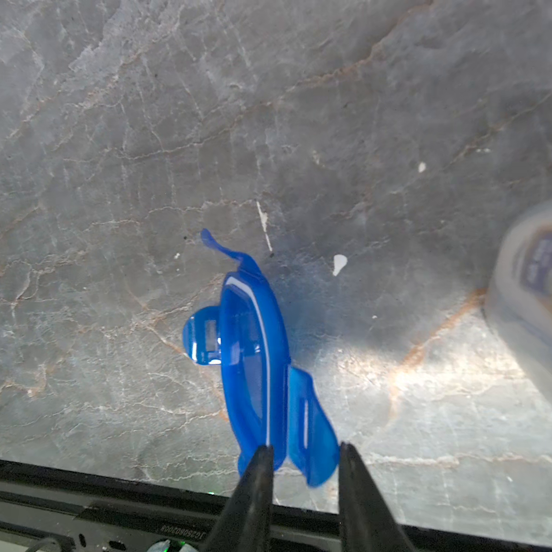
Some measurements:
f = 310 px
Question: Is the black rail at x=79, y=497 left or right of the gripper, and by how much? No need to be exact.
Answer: 17 centimetres left

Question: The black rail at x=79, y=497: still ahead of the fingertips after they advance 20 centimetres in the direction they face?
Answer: no

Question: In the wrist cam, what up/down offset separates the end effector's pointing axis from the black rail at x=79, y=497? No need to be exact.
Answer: 16 centimetres down

